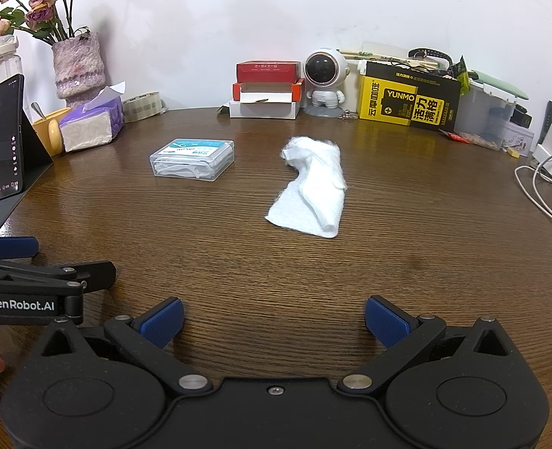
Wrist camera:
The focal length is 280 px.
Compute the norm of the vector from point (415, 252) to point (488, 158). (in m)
0.346m
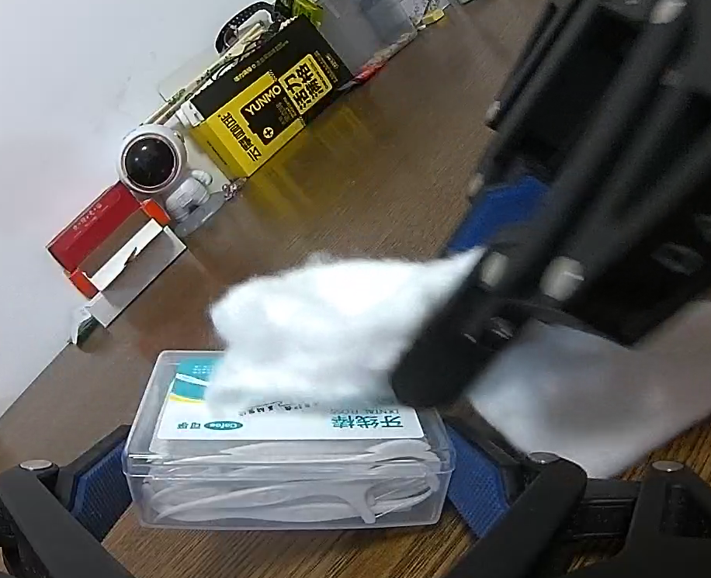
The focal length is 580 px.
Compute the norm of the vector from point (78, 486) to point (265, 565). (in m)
0.096m
